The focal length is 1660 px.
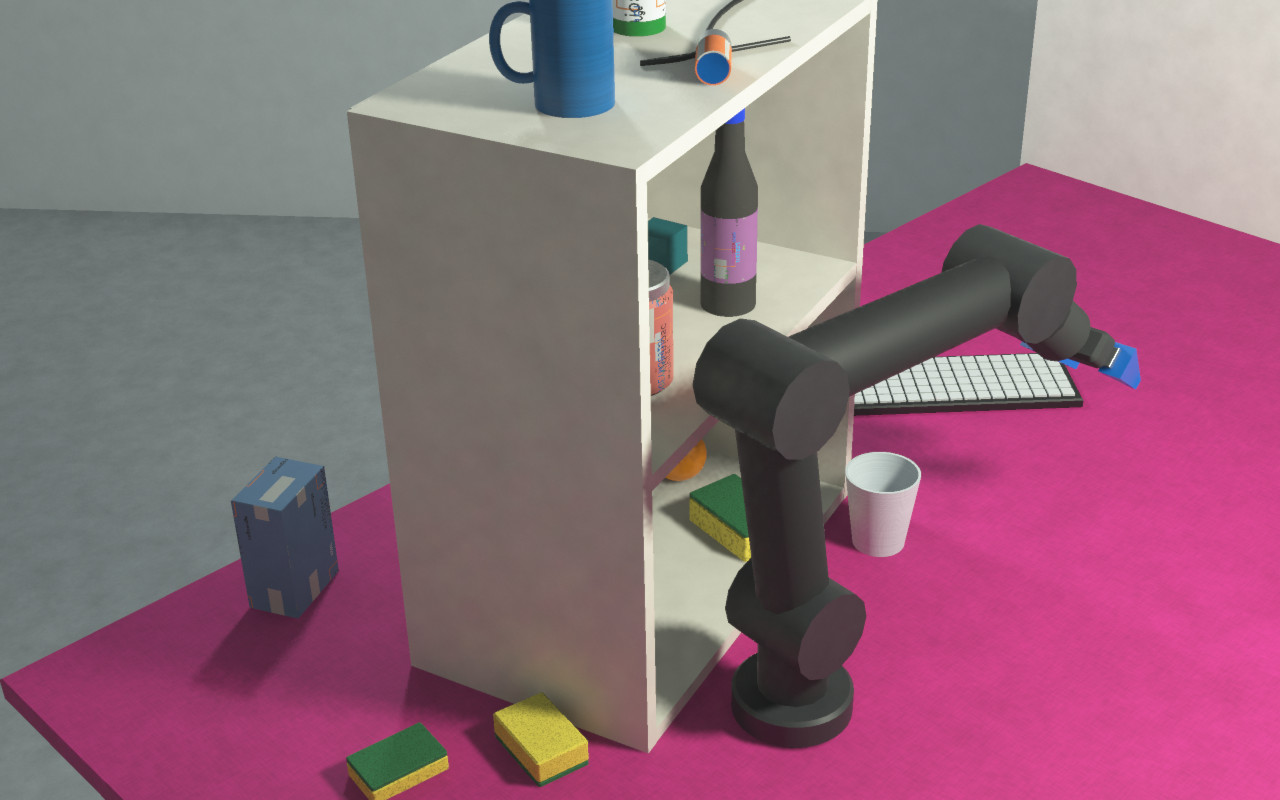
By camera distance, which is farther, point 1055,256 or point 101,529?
point 101,529

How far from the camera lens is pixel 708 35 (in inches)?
60.15

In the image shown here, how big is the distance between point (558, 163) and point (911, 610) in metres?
0.749

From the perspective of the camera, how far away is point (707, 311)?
1.787m

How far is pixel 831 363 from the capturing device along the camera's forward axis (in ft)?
4.760

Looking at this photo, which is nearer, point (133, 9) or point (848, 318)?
point (848, 318)

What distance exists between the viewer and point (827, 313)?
6.345ft

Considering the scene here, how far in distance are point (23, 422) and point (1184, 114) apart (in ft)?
8.732

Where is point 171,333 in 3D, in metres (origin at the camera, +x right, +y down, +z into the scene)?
(-1.197, -0.170, 4.231)

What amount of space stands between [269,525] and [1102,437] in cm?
107.2

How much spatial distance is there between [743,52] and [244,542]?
0.771 metres

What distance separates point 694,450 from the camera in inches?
79.86

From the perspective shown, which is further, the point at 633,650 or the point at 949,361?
the point at 949,361

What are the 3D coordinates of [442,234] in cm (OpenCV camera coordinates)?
(-17.7, -14.8, 148.1)

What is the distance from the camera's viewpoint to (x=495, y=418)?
1557mm

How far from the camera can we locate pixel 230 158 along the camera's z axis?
4754mm

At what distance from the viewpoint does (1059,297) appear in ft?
5.625
